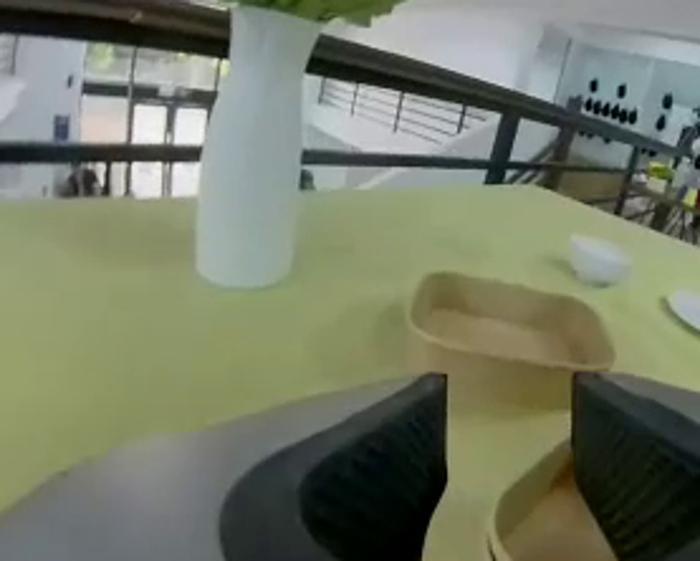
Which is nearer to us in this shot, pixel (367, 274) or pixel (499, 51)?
pixel (367, 274)
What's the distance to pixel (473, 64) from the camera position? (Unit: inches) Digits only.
176.7
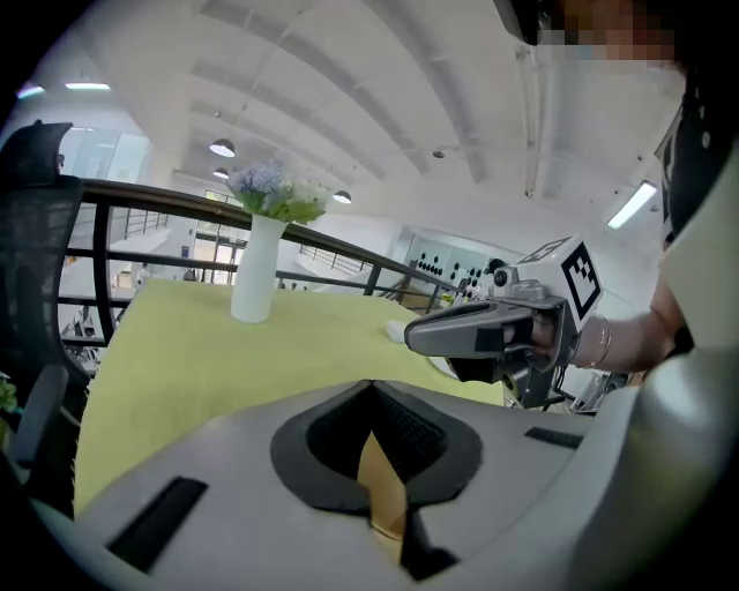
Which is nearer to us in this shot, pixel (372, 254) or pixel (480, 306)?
pixel (480, 306)
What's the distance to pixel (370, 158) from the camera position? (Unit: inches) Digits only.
159.3
